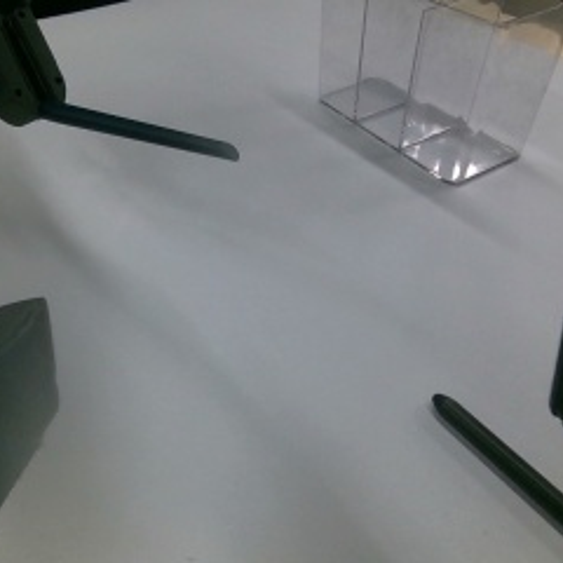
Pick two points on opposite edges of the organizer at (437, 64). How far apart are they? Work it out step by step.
True size ≈ 13.3 cm
Edge pixels: (320, 91), (545, 91)
Apparent size = 545 − 320 = 225 px
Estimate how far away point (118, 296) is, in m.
0.230
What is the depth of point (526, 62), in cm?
23.8
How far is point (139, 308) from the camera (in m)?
0.225
